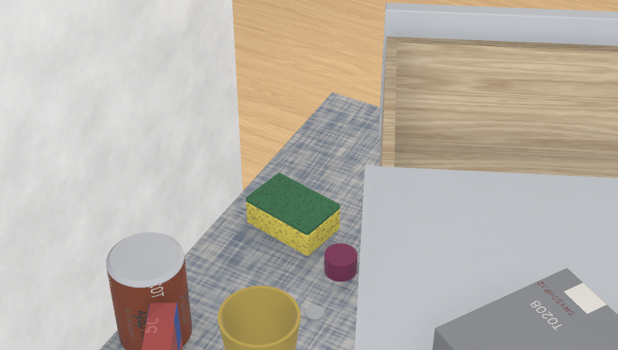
camera depth of the coin at <315, 312>: 104.7 centimetres
estimated depth of the sponge at <293, 214>: 111.1 centimetres
pixel <248, 259> depth: 111.0 centimetres
far object the can at <146, 282> vs the cap at <340, 262>: the cap
the can at <146, 282> distance from the sponge at <293, 214>: 22.9 centimetres
pixel <70, 121> depth (from camera): 112.1 centimetres
pixel <425, 210>/pixel <149, 6> closer to camera: pixel <425, 210>
